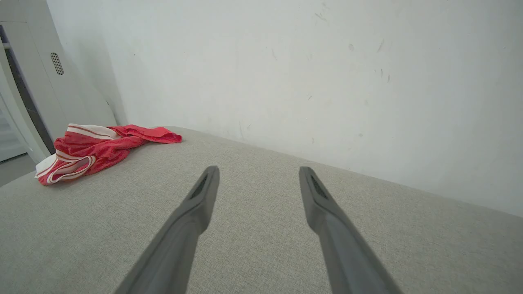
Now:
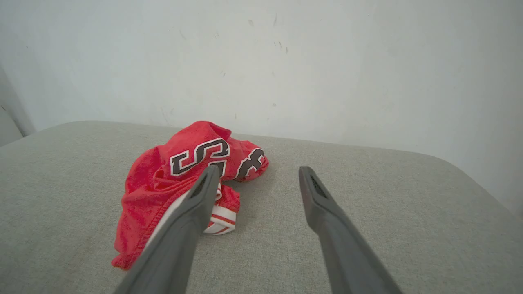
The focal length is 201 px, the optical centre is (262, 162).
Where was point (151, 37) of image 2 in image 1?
[243, 56]
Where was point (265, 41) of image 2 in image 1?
[364, 67]
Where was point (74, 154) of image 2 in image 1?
[166, 166]
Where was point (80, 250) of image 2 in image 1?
hidden
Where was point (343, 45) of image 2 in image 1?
[463, 79]
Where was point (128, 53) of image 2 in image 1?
[219, 69]
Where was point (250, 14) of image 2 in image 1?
[351, 38]
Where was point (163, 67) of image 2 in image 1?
[249, 85]
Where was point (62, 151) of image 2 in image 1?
[156, 161]
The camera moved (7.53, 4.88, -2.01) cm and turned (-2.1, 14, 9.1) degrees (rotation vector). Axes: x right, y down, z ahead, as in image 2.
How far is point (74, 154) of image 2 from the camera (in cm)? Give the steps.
Same point in image 1: (166, 166)
Lens distortion: too large to triangulate
Depth ≈ 38.1 cm
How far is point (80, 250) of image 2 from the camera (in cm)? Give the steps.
Same point in image 1: hidden, so can't triangulate
Depth ≈ 21.6 cm
